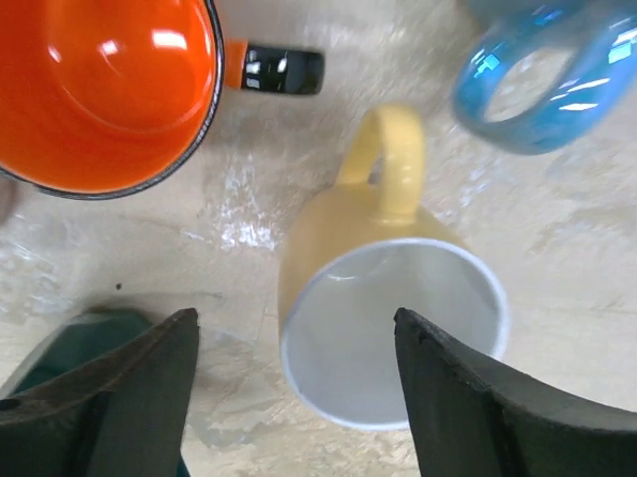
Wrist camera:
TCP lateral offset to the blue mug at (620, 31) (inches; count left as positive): -3.5
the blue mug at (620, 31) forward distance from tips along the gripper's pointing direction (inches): 1.8
